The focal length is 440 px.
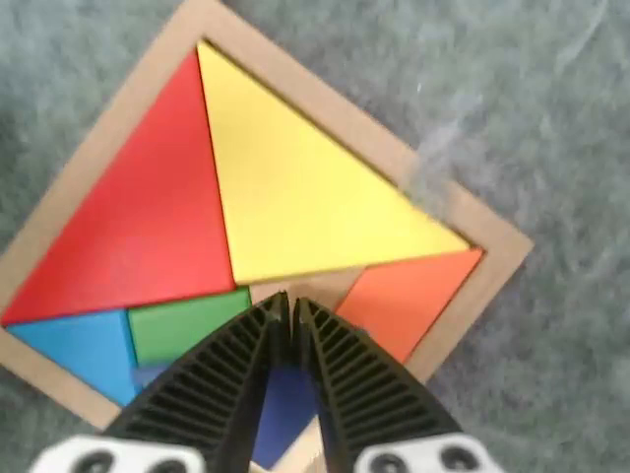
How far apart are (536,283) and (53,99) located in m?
0.15

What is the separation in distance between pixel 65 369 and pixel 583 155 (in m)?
0.17

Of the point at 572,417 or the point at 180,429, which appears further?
the point at 572,417

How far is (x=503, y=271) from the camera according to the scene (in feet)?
0.42

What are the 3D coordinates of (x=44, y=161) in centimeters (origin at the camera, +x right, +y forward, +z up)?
(-8.2, 13.1, 2.2)

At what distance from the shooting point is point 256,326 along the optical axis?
0.357ft

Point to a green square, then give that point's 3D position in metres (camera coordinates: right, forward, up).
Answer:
(183,329), at (-0.040, 0.126, -0.026)

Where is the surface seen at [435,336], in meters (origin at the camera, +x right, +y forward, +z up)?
(0.032, 0.129, -0.029)

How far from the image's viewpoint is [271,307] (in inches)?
4.52

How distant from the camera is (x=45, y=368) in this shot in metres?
0.13

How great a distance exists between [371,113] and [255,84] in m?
0.04

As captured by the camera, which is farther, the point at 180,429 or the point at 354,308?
the point at 354,308

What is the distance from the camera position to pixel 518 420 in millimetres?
143

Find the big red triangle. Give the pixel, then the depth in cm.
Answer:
[148, 216], 12.3 cm

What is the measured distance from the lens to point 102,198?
4.84 inches

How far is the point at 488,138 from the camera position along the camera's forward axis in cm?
13.5

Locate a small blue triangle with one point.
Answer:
(74, 350)

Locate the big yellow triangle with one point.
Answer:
(295,187)

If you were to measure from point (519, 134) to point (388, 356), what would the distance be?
0.268ft

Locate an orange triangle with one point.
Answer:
(409, 296)

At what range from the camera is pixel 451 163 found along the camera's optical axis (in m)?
0.14
